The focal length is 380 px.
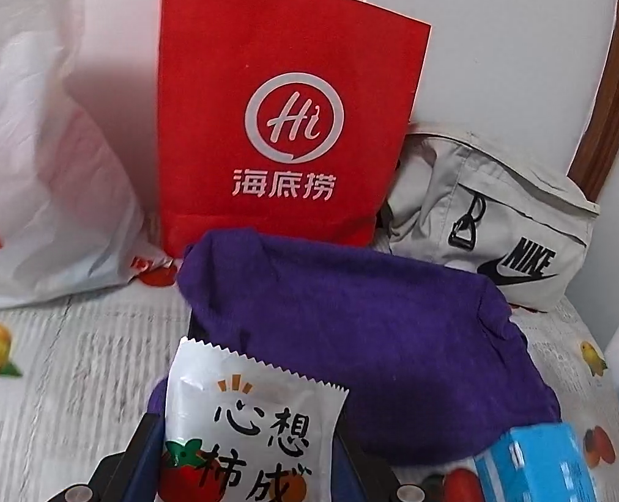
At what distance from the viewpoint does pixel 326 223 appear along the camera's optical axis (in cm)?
38.6

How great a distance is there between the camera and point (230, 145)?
1.015 feet

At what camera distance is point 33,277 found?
0.236m

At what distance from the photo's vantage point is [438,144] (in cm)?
37.2

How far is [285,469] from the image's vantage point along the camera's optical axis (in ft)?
0.316

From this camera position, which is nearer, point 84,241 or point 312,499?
point 312,499

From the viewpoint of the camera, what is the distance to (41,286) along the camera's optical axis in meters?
0.246

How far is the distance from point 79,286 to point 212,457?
24.5 centimetres

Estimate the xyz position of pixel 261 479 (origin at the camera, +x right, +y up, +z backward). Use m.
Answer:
(-0.012, -0.065, -0.093)

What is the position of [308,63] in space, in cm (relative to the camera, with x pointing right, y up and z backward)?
(0.5, 15.5, -28.2)

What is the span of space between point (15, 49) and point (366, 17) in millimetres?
256

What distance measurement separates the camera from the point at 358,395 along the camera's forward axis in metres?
0.280

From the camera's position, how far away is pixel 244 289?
339 millimetres

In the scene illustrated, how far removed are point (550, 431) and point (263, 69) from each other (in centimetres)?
36.0

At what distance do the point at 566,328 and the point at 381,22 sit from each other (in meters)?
0.484

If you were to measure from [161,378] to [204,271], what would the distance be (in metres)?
0.097

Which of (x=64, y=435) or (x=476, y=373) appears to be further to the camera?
(x=476, y=373)

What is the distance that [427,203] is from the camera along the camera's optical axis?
1.321 ft

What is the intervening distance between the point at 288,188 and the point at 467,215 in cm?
20.0

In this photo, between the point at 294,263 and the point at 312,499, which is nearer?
the point at 312,499

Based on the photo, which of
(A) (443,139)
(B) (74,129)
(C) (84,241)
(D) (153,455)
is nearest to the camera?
(D) (153,455)

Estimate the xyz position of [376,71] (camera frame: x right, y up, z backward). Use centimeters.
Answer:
(6.3, 15.9, -30.2)

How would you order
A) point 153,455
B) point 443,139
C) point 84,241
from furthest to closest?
point 443,139 > point 84,241 > point 153,455
